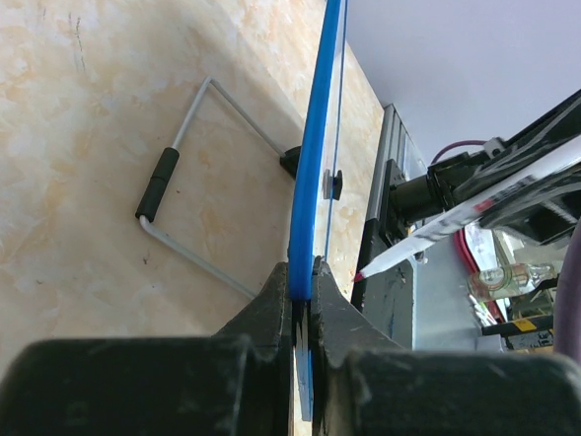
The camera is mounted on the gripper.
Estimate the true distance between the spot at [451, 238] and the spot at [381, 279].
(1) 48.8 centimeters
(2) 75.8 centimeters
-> (1)
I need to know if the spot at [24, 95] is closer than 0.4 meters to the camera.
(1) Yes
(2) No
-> (1)
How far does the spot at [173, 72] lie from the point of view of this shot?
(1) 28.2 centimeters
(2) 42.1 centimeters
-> (1)
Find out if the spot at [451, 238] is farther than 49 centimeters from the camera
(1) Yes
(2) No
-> (1)
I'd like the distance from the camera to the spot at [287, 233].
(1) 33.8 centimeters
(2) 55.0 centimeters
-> (1)
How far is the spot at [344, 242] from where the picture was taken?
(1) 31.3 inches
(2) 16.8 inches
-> (2)
